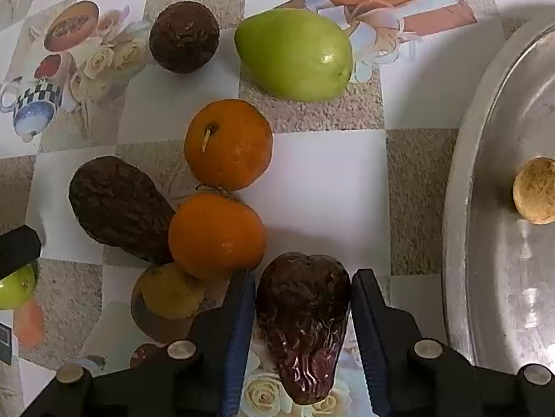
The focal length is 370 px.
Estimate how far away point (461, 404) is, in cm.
5.8
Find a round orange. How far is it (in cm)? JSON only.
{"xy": [218, 237], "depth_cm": 12.4}
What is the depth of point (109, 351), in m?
0.149
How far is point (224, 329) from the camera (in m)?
0.086
